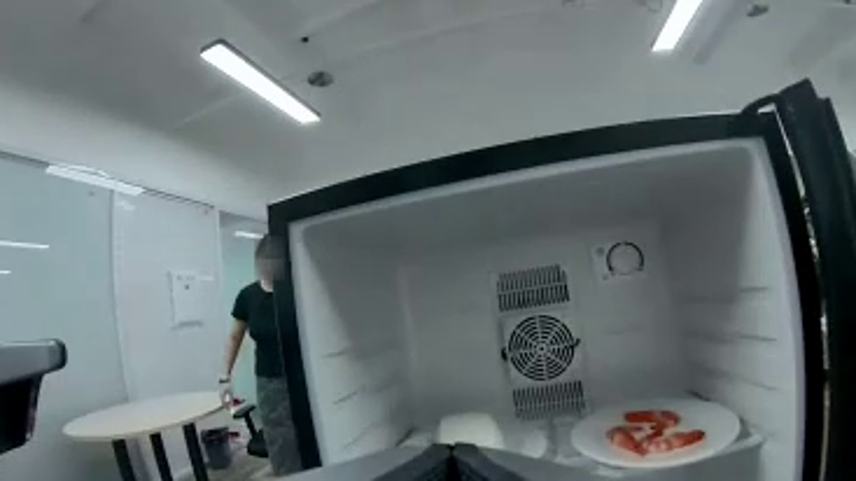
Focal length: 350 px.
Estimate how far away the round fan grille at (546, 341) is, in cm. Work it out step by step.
Real size ≈ 8.4 cm
Endpoints: (517, 371), (563, 325)
Size in pixels = √((563 − 517)² + (371 − 325)²) = 65 px
Distance = focal length × real size / size in pixels = 350 × 8.4 / 65 = 45.2 cm
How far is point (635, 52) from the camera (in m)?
3.186
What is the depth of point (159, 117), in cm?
242.1
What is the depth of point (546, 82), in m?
3.381
